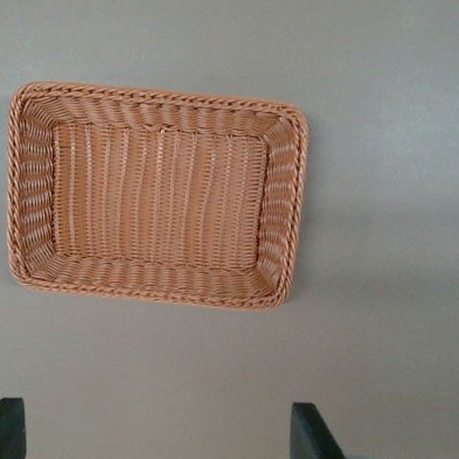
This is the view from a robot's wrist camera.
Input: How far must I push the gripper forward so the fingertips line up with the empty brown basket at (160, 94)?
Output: About 36.5 cm, forward only.
